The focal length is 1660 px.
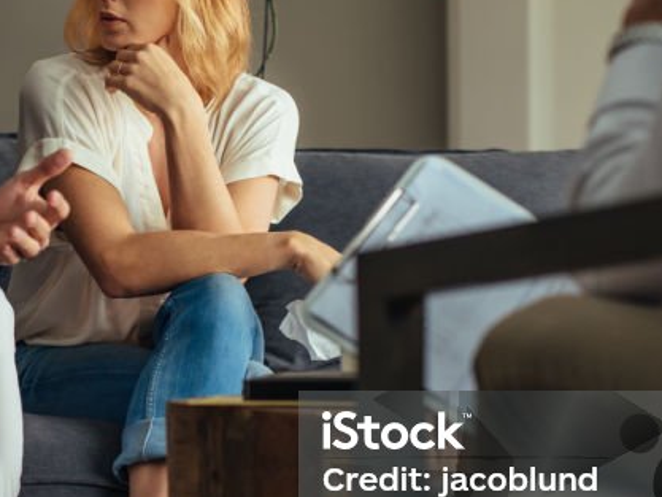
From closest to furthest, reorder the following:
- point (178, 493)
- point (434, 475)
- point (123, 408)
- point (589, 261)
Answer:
point (589, 261), point (434, 475), point (178, 493), point (123, 408)

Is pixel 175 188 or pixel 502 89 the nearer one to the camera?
pixel 175 188

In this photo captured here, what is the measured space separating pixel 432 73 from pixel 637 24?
6.79 metres

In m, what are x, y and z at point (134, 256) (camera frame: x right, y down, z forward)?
(-0.27, 0.01, 2.25)

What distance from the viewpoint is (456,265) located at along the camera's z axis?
2.90 feet

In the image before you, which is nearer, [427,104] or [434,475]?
[434,475]

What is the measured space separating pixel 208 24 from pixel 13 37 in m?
5.27

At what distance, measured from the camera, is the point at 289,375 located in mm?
1564

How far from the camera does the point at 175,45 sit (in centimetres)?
260

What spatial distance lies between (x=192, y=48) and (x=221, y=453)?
1.21m

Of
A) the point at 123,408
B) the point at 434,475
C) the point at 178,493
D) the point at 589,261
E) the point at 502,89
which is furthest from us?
the point at 502,89

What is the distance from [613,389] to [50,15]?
22.9 feet

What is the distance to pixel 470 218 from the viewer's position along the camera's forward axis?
4.10 ft

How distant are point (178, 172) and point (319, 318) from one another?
1143mm

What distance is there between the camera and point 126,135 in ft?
8.09

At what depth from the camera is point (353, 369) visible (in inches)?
59.2

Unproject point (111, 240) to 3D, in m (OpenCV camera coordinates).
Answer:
(-0.30, -0.01, 2.27)

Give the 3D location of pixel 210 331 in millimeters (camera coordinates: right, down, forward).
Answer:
(-156, 107, 2141)

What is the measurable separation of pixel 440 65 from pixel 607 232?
6.95 metres

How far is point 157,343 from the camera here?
7.18 feet

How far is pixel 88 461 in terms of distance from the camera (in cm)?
209

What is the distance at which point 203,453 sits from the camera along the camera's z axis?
1486mm
